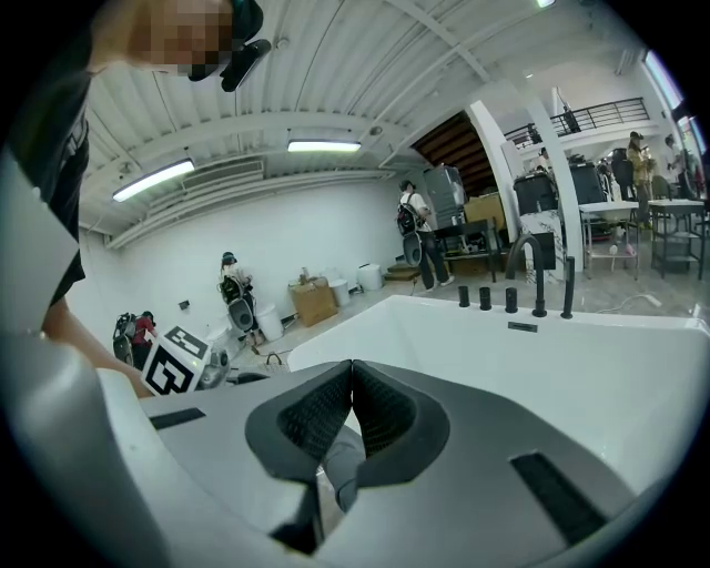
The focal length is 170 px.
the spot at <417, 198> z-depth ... 2.1 m
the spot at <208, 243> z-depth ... 2.4 m
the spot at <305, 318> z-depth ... 2.5 m
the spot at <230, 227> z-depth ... 2.6 m
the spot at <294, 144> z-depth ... 1.8 m
